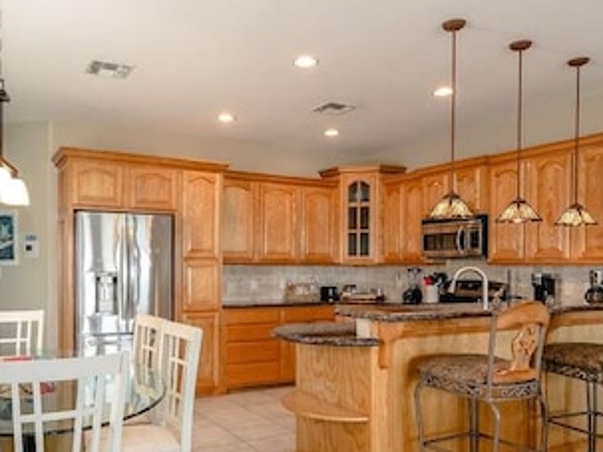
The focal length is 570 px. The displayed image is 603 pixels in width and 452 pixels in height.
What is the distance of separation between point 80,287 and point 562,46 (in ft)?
13.0

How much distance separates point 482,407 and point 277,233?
3.21 m

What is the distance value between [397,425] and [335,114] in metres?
3.09

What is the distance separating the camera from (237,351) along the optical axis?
17.9 ft

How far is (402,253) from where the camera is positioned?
603cm

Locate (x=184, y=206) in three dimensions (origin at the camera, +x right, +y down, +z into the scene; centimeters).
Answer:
(-111, -17, 526)

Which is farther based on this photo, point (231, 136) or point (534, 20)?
point (231, 136)

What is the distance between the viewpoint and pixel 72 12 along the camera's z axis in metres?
3.14

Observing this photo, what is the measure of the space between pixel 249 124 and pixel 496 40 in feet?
8.23

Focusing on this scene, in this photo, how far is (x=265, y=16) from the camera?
10.7 feet

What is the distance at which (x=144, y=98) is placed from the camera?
15.2 ft

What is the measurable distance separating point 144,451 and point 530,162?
3.91m

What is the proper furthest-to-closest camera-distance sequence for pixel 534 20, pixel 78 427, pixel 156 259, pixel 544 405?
pixel 156 259 → pixel 534 20 → pixel 544 405 → pixel 78 427

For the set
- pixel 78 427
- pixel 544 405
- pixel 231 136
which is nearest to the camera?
pixel 78 427

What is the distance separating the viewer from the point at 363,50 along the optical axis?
12.5 feet

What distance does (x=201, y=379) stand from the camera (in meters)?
5.20

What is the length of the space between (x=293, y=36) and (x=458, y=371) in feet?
7.08

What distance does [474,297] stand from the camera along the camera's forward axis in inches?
220

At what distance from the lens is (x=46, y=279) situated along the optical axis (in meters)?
5.09

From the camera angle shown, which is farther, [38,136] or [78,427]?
[38,136]

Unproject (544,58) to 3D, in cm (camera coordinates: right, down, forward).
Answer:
(159, -109, 402)

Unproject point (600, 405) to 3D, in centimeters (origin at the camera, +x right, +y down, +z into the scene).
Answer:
(211, 129, 409)

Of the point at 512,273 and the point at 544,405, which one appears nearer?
the point at 544,405
